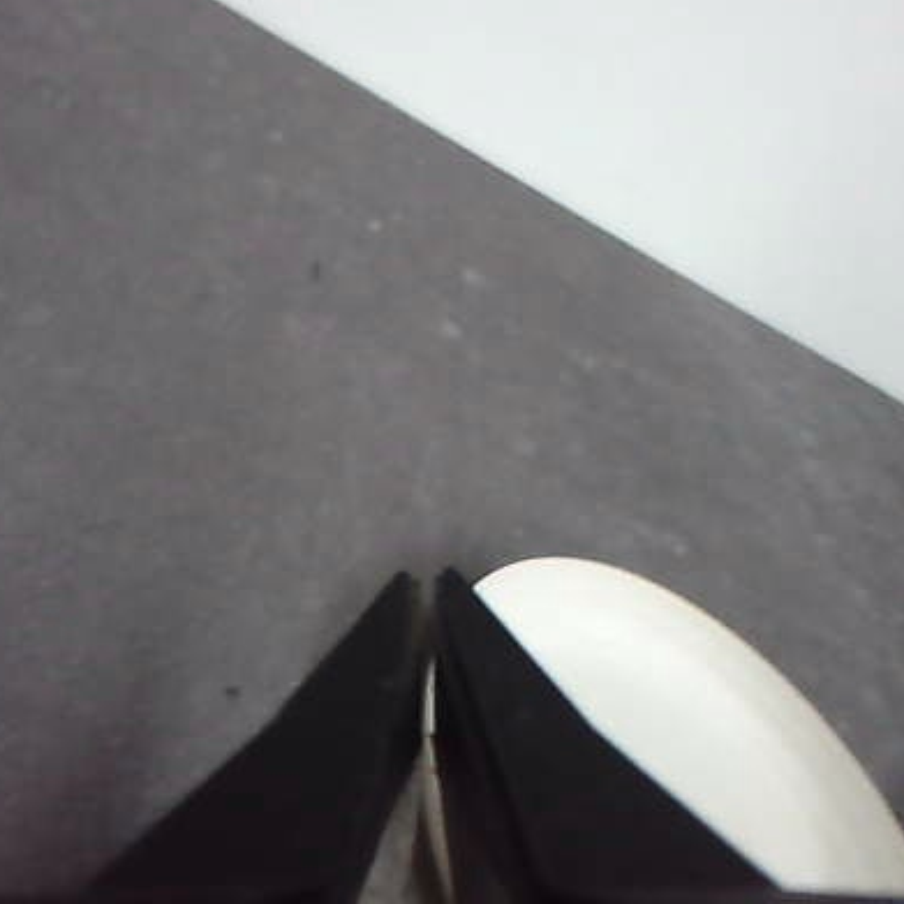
The lateral offset of the white plate @ (667, 722) from the gripper fingertips is 3 inches to the right.
The fingertips would draw even with the white plate @ (667, 722) after a forward move of 8 inches.
